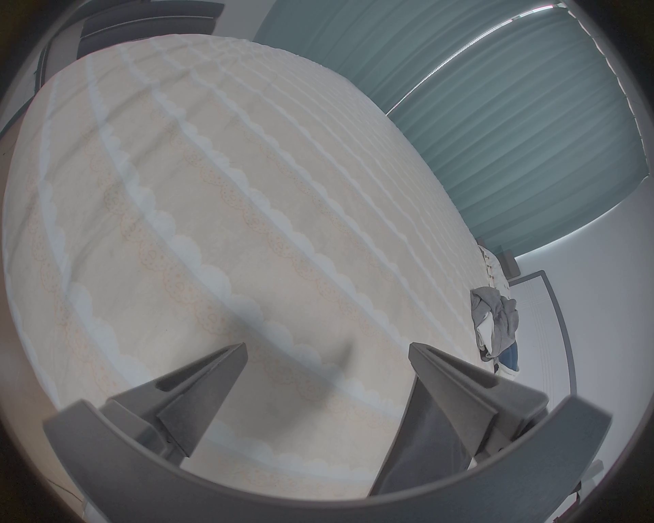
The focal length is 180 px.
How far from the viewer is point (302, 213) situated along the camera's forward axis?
17.3 centimetres

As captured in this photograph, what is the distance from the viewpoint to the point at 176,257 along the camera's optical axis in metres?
0.095

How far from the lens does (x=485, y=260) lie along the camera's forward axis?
3.289 ft

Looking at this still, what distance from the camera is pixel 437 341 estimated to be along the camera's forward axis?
0.799 feet

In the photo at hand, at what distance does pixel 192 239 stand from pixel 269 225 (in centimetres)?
6.2

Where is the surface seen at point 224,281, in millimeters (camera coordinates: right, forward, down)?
(-69, 110, 14)

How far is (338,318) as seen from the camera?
0.153 meters

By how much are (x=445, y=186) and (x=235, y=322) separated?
1.651 meters

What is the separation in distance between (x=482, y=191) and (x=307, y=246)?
1653mm

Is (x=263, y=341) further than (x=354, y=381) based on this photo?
No

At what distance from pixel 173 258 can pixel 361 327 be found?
0.166 meters

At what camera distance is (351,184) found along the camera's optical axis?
0.815 feet

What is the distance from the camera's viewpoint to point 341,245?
0.617ft

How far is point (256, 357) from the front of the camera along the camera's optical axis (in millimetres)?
104

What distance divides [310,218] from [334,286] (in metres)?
0.073

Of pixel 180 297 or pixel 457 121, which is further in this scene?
pixel 457 121

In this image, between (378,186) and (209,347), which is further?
(378,186)

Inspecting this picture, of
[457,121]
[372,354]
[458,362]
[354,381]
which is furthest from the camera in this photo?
[457,121]

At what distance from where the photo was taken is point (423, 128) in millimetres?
1024

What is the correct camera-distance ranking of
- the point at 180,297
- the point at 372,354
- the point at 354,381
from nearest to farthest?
the point at 180,297 → the point at 354,381 → the point at 372,354

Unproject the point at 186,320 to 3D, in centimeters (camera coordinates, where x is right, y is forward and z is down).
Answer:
(-8.5, 8.7, 3.6)

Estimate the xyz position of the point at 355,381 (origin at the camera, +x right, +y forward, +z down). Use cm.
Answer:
(2.6, 13.8, 10.7)

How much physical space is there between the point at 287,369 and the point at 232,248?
0.097 meters
